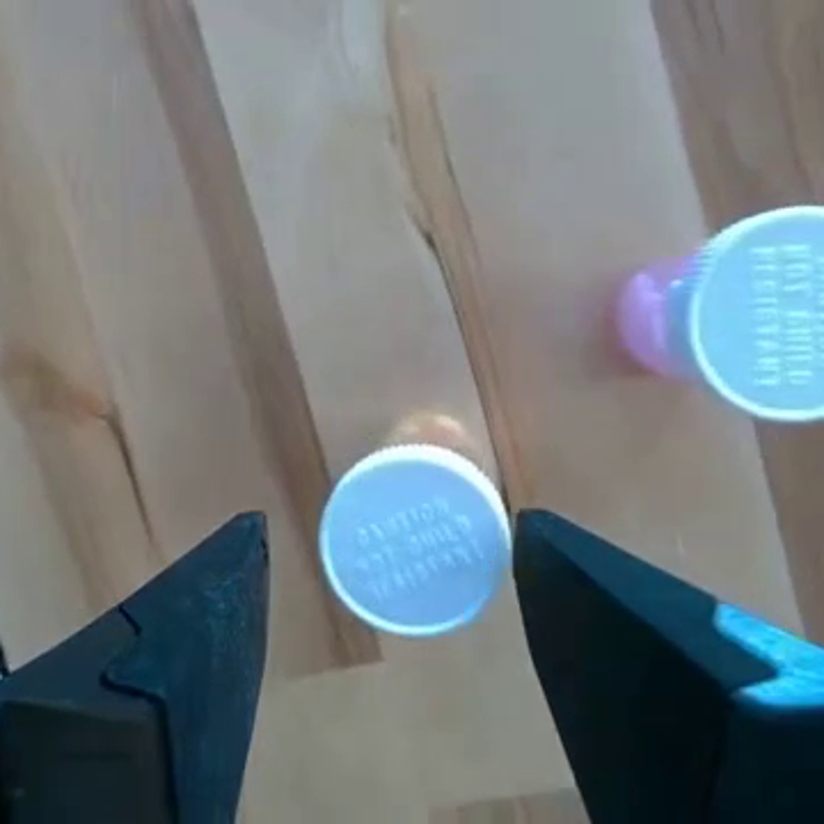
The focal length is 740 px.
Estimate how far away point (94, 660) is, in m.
0.062
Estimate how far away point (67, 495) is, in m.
0.180
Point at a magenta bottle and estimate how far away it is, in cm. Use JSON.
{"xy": [799, 317], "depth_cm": 9.0}
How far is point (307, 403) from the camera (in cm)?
16.7
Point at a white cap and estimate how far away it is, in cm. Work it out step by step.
Position in the image: (415, 539)
Edge pixels: (318, 547), (510, 532)
Apparent size = sqrt((510 - 318)^2 + (547 - 532)^2) = 193 px
Real size ≈ 2.7 cm
Distance from the camera = focal length * real size / apparent size = 740 * 2.7 / 193 = 10.4 cm
